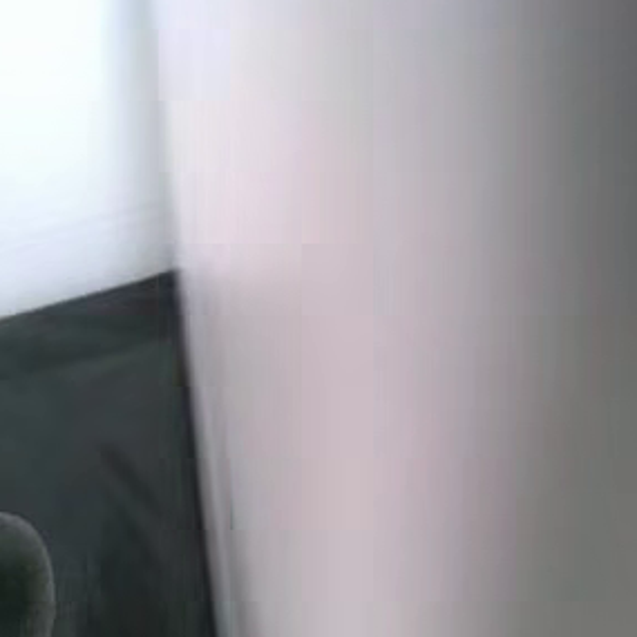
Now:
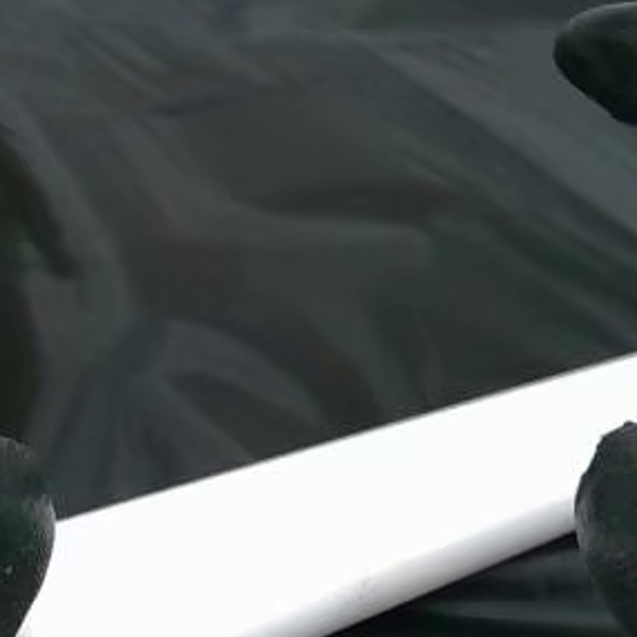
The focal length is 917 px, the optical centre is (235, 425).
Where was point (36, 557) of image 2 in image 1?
on the gripper
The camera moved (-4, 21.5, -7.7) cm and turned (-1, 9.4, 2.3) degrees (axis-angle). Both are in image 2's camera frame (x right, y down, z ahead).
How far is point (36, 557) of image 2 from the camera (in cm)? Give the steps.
Match in image 1: it moves with the camera, so can't triangulate
Depth by eye ≈ 9.7 cm
